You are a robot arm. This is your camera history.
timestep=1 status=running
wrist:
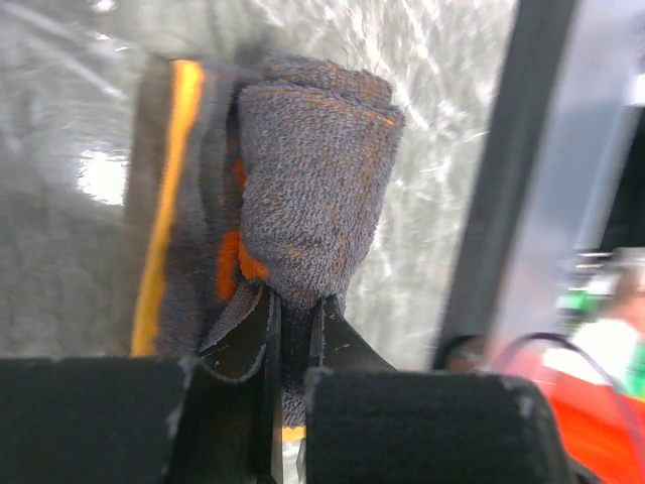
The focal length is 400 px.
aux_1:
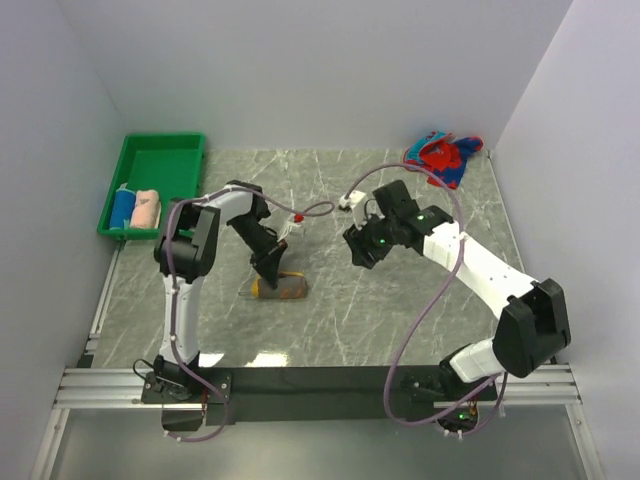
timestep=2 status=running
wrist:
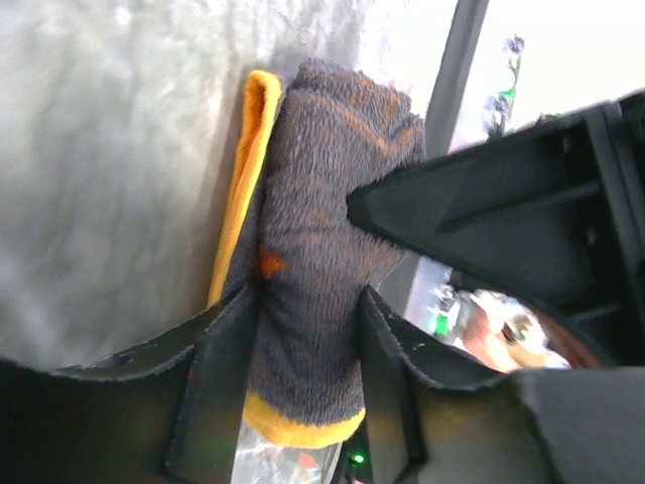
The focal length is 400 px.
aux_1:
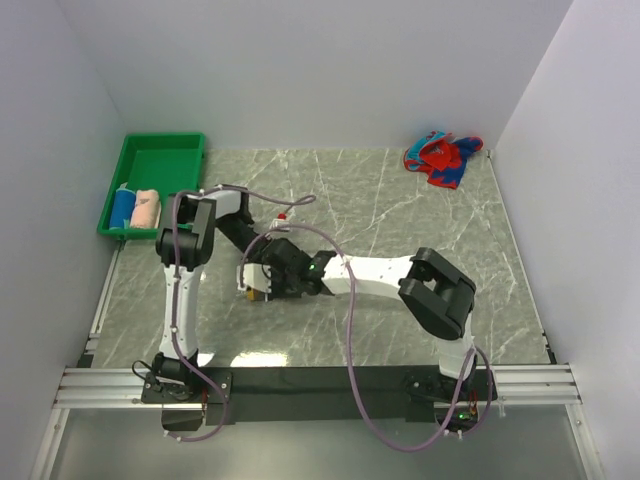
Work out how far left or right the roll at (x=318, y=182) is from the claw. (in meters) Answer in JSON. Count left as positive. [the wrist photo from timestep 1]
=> {"left_m": -0.005}
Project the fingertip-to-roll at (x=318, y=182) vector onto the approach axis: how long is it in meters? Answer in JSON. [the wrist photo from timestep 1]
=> {"answer_m": 0.007}
